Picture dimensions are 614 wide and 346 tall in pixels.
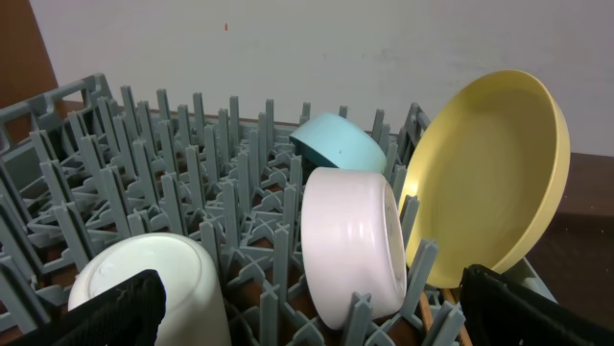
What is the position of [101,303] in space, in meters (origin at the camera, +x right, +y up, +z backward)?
(-0.047, -0.030, -0.070)

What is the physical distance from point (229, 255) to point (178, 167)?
191mm

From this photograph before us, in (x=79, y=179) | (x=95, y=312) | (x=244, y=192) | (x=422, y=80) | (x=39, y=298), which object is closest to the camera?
(x=95, y=312)

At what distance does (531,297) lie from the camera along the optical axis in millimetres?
70

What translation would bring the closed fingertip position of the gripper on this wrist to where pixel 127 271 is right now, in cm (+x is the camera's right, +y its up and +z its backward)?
(-7.7, -0.8, -3.7)

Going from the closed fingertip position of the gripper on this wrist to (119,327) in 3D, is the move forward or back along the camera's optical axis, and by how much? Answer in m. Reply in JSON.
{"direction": "back", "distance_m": 0.021}

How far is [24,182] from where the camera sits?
35.4 cm

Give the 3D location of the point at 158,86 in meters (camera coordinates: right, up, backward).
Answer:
(-0.289, 0.168, -0.595)

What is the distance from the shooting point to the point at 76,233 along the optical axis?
232 mm

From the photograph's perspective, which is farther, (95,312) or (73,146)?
(73,146)

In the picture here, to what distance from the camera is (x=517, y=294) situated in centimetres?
7.3

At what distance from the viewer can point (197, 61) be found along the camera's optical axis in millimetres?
566

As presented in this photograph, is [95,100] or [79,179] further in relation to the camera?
[95,100]

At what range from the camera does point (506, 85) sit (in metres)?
0.25

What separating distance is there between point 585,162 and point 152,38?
81.8 centimetres

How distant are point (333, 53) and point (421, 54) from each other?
15.1 centimetres

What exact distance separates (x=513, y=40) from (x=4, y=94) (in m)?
0.86

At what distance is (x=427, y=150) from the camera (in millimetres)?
341

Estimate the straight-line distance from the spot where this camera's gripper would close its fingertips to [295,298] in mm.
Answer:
193

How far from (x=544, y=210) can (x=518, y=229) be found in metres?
0.02

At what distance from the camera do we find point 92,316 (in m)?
0.07

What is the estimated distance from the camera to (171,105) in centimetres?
60.9

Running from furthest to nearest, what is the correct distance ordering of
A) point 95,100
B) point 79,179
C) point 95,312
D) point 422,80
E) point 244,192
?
point 422,80, point 95,100, point 79,179, point 244,192, point 95,312

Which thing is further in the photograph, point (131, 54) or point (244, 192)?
point (131, 54)

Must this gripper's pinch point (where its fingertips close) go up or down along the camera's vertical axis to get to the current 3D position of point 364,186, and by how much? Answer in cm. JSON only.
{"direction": "up", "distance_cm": 2.5}

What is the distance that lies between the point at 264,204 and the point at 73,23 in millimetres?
509

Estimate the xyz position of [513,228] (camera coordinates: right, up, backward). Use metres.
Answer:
(0.134, -0.036, -0.203)
